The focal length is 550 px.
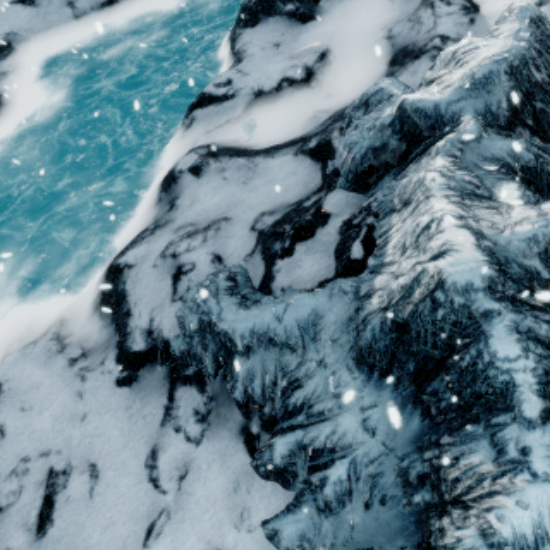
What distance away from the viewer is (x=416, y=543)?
2.78 metres

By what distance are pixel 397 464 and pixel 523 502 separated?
796 millimetres

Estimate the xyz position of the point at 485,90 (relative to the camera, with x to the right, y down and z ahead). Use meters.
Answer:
(1.39, -1.22, 3.37)

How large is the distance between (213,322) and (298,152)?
184cm

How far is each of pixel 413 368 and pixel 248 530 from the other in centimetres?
140

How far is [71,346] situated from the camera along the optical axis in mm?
4940

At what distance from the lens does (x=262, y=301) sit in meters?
3.78

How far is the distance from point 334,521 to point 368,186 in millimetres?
2178

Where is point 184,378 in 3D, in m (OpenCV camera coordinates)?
(-0.59, 0.69, 4.02)

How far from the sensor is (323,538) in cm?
321

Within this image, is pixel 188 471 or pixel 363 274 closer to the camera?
pixel 363 274

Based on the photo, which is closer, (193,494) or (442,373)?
(442,373)

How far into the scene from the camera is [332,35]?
626 centimetres

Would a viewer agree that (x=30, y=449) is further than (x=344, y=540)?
Yes

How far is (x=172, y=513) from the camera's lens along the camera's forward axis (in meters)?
3.66

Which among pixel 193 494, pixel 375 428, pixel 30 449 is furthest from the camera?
pixel 30 449

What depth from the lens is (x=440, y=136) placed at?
3462 millimetres

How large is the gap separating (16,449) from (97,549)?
1.11 m

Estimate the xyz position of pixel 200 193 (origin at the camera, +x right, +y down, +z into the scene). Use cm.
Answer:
(-66, -77, 515)

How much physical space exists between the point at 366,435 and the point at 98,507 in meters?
1.91

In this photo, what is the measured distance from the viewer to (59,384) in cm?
469

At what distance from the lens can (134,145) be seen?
7.00m

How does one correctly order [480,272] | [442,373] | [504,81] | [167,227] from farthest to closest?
1. [167,227]
2. [504,81]
3. [442,373]
4. [480,272]
